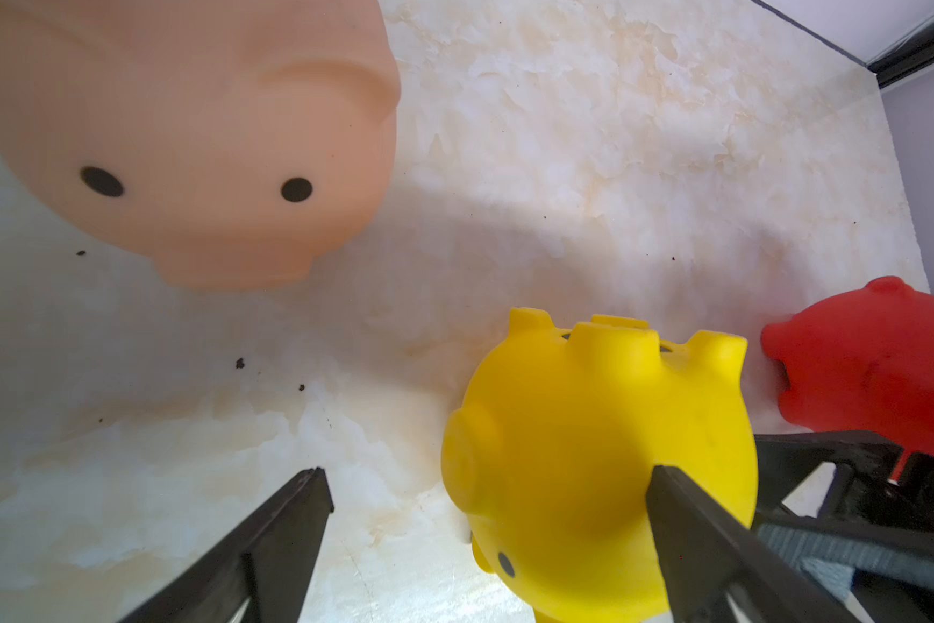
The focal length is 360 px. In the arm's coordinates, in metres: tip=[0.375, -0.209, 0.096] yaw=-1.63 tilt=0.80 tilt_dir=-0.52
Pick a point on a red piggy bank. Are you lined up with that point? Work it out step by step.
Red piggy bank: at (870, 369)
Where the gripper would land if lowered straight down: (410, 442)
Gap right in the image ≈ 0.273 m
Gap up in the image ≈ 0.030 m
Image right, in the arm's axes = (cos(yaw), sin(yaw)) = (cos(-1.63), sin(-1.63)) = (-0.059, -0.998)
Image up, in the arm's axes = (-sin(yaw), cos(yaw)) = (0.998, -0.059)
Move = gap right * image right + gap up * image up = 0.273 * (-0.059, -0.998) + 0.030 * (0.998, -0.059) = (0.014, -0.274) m
Target = tip + move = (0.375, -0.209) + (0.014, -0.274) = (0.389, -0.483) m
Distance to move = sqrt(0.014^2 + (-0.274)^2) = 0.274 m
Lined up (within 0.02 m)? 0.274 >= 0.02, so no
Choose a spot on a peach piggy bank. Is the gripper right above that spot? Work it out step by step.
Peach piggy bank: at (189, 118)
Where the gripper would land if lowered straight down: (410, 442)
Gap right in the image ≈ -0.073 m
Gap up in the image ≈ 0.079 m
Image right, in the arm's axes = (cos(yaw), sin(yaw)) = (cos(-1.63), sin(-1.63)) = (-0.059, -0.998)
Image up, in the arm's axes = (-sin(yaw), cos(yaw)) = (0.998, -0.059)
Move = gap right * image right + gap up * image up = -0.073 * (-0.059, -0.998) + 0.079 * (0.998, -0.059) = (0.083, 0.068) m
Target = tip + move = (0.375, -0.209) + (0.083, 0.068) = (0.458, -0.141) m
Distance to move = sqrt(0.083^2 + 0.068^2) = 0.107 m
Lined up (within 0.02 m)? 0.107 >= 0.02, so no
